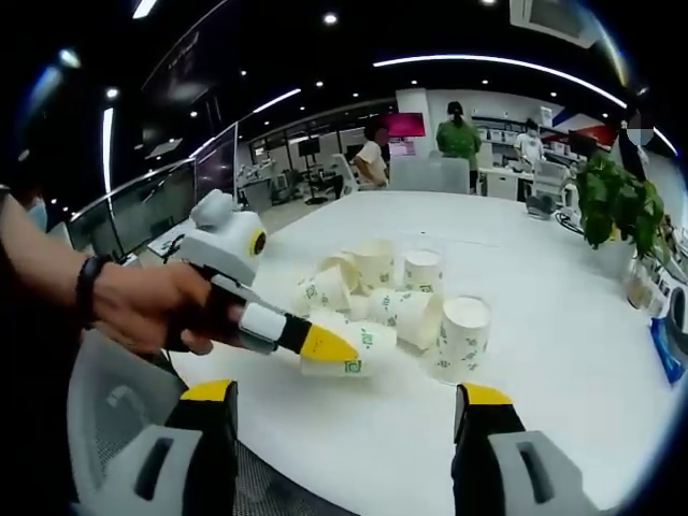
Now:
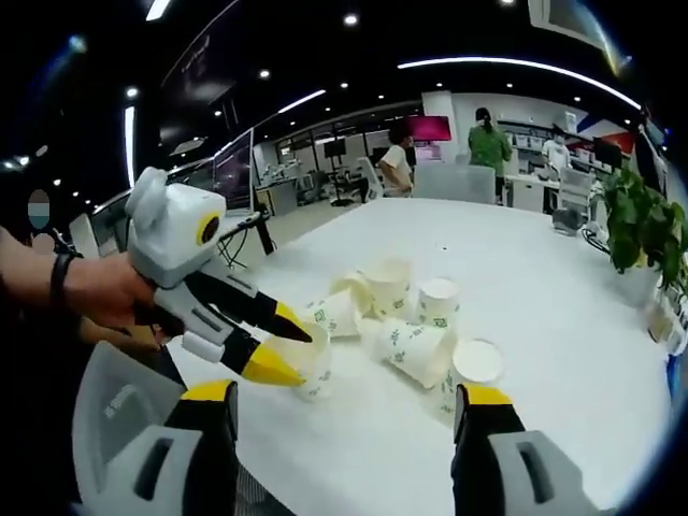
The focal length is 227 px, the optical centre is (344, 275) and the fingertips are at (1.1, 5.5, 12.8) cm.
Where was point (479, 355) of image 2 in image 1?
[467, 309]
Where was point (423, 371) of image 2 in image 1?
[415, 334]
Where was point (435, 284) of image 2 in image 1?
[419, 254]
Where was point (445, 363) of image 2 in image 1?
[436, 324]
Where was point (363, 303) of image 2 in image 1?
[351, 281]
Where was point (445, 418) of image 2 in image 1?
[442, 374]
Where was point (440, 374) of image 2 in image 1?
[432, 336]
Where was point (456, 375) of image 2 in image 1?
[448, 325]
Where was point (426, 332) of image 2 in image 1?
[414, 296]
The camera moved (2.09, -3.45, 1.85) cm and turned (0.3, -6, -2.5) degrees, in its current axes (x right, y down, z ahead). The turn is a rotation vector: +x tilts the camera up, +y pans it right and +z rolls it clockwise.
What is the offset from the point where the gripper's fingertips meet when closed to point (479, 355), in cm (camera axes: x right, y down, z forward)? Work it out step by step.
Match in image 1: (467, 309)
Lens distortion: too large to triangulate
Estimated depth ~ 17.5 cm
Right of the camera ~ 12.5 cm
Down from the camera ~ 7.5 cm
Offset = (right, down, depth) - fingertips = (12.5, 7.5, 17.5) - (1.1, 5.5, 12.8) = (11.4, 2.0, 4.7) cm
Would the fingertips close on that exact spot? no
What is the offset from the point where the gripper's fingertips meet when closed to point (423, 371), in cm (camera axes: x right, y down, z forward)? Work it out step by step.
Match in image 1: (415, 334)
Lens distortion: too large to triangulate
Estimated depth ~ 22.1 cm
Right of the camera ~ 8.5 cm
Down from the camera ~ 10.4 cm
Offset = (right, down, depth) - fingertips = (8.5, 10.4, 22.1) - (1.1, 5.5, 12.8) = (7.4, 4.9, 9.3) cm
Would the fingertips close on that exact spot? no
